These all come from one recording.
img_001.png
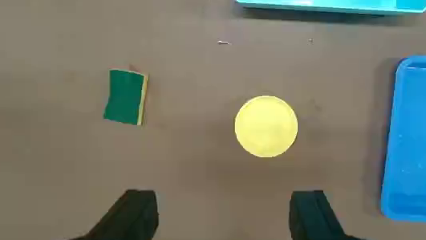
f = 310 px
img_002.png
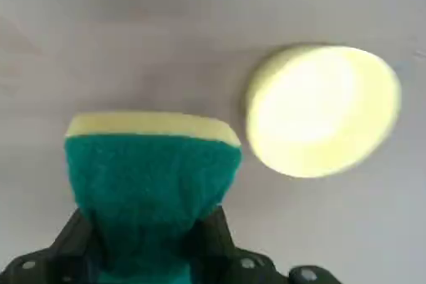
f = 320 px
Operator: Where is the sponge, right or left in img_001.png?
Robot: left
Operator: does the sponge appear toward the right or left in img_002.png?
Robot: left
